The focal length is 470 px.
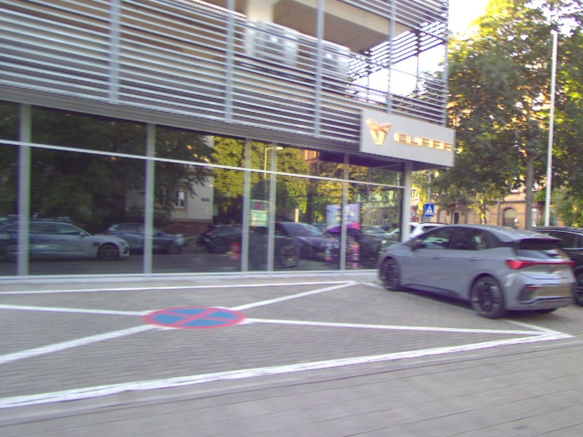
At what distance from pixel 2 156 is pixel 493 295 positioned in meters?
8.76

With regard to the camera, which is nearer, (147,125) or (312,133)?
(147,125)

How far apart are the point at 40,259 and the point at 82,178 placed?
16019 millimetres

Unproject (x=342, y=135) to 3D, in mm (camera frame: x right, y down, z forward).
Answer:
(1270, -1953, 11569)

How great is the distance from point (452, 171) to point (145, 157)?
1027 centimetres

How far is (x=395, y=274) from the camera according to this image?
386 inches

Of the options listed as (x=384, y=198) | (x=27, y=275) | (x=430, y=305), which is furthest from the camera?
(x=384, y=198)

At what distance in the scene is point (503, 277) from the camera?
23.8 feet

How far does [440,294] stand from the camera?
944 centimetres

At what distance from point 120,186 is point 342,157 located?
1588cm

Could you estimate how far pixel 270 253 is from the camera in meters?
11.6

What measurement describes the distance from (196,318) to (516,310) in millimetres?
5435

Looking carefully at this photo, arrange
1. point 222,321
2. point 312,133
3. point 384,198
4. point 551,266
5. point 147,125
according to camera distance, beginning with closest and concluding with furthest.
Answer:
point 222,321 → point 551,266 → point 147,125 → point 312,133 → point 384,198

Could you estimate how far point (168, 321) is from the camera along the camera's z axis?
6.47m

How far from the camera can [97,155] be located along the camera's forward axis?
981 centimetres

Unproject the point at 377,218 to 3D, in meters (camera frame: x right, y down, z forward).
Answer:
(9.31, -0.04, 50.03)

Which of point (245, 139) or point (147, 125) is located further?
point (245, 139)

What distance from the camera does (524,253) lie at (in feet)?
23.9

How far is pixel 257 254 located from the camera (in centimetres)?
1141

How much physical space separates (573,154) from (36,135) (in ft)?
48.0

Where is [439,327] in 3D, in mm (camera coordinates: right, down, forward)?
(2131, 1506, 6512)

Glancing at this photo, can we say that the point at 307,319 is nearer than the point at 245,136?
Yes

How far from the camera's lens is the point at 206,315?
273 inches
